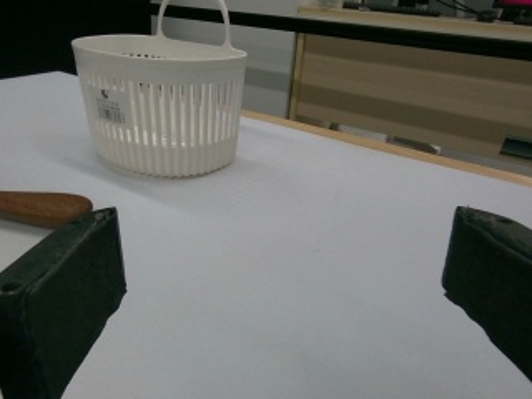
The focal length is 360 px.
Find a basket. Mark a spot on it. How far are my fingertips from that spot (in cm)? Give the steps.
Where the fingertips would meet: at (280, 227), depth ≈ 11.2 cm
Basket: at (160, 103), depth ≈ 28.4 cm
Forward = object depth - fingertip depth = 28.4 - 11.2 = 17.2 cm
Right of the fingertips ≈ -8.1 cm
Down from the fingertips ≈ -8.4 cm
Straight-line distance = √(forward² + right² + down²) = √(17.2² + (-8.1)² + (-8.4)²) = 20.8 cm
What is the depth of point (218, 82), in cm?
29.3
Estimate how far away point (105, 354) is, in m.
0.16
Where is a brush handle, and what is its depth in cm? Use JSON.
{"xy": [2, 203], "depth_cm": 23.9}
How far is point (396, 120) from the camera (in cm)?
137.4
